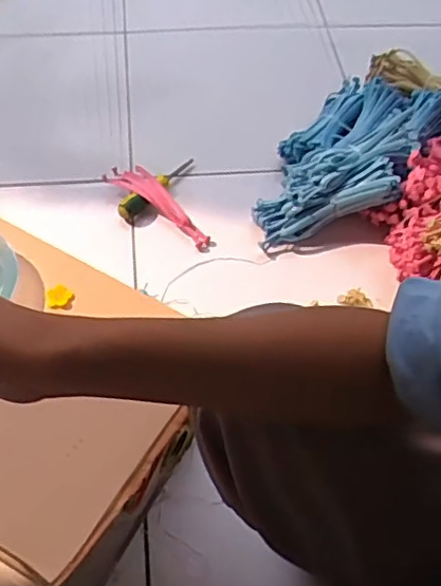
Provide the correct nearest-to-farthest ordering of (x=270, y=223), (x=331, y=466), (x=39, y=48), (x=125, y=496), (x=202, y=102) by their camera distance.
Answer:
(x=331, y=466) < (x=125, y=496) < (x=270, y=223) < (x=39, y=48) < (x=202, y=102)

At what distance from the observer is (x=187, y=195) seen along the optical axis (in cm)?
100.1

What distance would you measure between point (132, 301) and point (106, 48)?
81.1 centimetres

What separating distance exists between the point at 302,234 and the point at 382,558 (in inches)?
21.15

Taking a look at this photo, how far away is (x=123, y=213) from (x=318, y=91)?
2.304 ft

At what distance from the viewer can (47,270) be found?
0.575m

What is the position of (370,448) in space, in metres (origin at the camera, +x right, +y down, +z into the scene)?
(0.093, 0.096, 0.394)

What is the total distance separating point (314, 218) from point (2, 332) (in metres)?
0.666

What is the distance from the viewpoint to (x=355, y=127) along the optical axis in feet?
3.087

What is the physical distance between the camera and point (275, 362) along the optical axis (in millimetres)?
341

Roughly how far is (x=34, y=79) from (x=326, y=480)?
1.208 m

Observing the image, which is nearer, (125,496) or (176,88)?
(125,496)

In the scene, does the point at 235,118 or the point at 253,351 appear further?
the point at 235,118

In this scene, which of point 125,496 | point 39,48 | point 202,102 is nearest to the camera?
point 125,496

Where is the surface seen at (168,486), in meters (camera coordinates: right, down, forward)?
(-0.058, 0.218, 0.718)

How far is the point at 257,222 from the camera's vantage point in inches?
35.97

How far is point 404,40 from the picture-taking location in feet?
4.236

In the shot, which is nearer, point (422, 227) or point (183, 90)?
point (422, 227)

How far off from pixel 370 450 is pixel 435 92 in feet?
2.546

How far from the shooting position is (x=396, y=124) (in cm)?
91.4

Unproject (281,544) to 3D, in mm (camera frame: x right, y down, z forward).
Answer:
(43, 176, 444)

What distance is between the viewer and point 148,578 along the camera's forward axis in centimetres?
66.0

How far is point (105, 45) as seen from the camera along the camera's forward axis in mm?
1215
